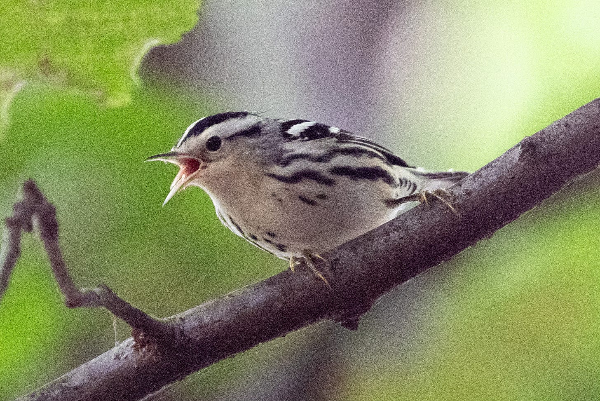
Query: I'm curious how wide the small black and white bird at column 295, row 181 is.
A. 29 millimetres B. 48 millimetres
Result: B
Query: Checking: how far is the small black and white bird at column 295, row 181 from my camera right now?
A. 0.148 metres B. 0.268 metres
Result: B
